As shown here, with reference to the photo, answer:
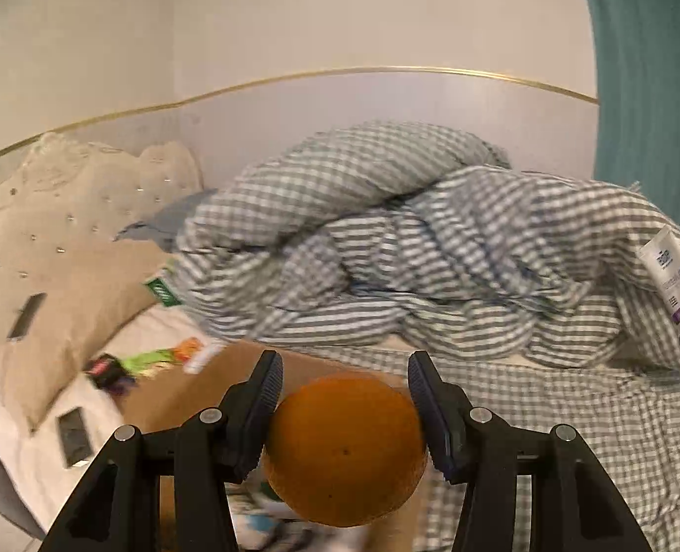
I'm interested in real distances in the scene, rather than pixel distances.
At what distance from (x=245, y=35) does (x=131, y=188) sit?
35.20 inches

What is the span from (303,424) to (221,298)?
39.0cm

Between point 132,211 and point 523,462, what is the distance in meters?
1.414

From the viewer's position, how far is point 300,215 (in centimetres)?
43.5

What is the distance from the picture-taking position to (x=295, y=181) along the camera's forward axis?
415 mm

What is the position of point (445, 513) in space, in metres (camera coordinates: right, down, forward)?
(0.127, 0.288, 0.270)

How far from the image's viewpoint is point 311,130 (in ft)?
4.114

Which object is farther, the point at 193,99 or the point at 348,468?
the point at 193,99

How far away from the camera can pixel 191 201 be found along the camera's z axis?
3.971ft

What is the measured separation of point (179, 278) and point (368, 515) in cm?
44.2

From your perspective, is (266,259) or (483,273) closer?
(483,273)

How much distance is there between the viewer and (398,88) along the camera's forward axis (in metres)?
1.069

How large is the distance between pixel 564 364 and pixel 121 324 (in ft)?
3.161

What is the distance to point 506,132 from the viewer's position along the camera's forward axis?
1.030 m

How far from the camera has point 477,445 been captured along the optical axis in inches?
2.66

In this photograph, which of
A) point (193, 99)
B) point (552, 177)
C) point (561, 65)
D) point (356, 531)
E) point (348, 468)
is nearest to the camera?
point (348, 468)

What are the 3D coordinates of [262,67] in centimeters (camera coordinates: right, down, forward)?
(-36.4, -97.2, 114.7)

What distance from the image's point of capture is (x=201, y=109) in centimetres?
131.4

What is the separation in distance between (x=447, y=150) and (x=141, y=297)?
2.523ft

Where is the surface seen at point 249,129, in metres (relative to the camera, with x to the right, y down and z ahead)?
(-0.441, -0.712, 1.319)

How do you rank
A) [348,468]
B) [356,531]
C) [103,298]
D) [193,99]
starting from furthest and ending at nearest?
[193,99], [103,298], [356,531], [348,468]

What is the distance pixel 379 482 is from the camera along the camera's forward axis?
0.072m

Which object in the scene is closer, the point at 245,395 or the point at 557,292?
the point at 245,395
